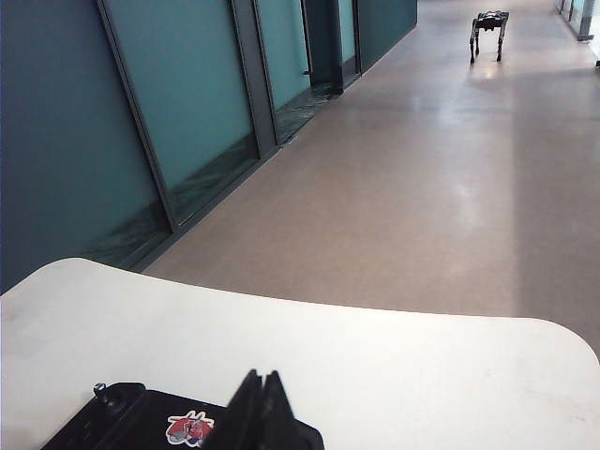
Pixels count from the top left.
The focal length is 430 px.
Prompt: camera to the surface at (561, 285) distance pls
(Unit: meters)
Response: Roughly 1.554 meters from the viewpoint.

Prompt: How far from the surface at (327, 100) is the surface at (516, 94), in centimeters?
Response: I get 159.3 centimeters.

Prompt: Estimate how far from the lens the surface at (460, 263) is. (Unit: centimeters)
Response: 173.5 centimeters from the camera.

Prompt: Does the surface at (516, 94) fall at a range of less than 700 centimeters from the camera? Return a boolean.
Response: true

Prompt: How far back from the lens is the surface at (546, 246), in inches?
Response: Approximately 69.5 inches.

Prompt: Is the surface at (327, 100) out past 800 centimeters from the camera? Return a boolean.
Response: false

